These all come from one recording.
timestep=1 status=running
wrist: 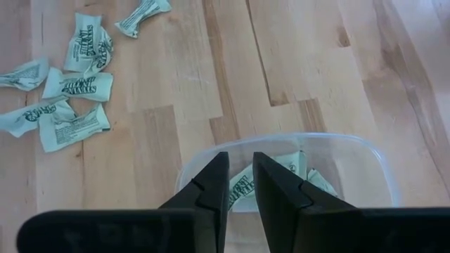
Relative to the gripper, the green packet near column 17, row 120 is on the left.
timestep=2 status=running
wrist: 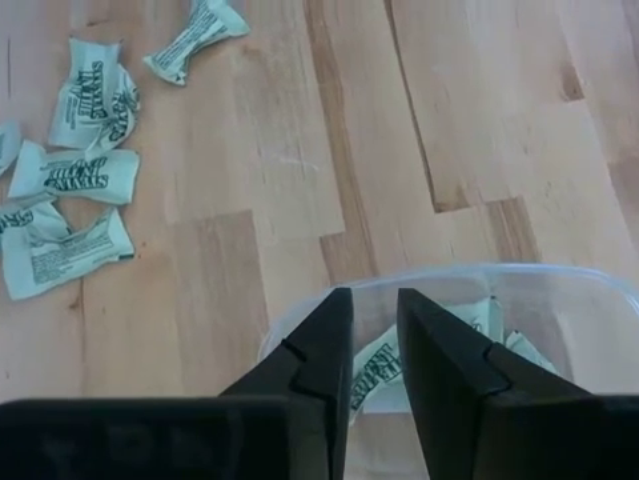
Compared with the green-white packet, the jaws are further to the right in the image.
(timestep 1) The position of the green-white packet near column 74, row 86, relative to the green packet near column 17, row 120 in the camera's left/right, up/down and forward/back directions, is 1.5 inches right, 1.3 inches up and 0.7 inches forward.
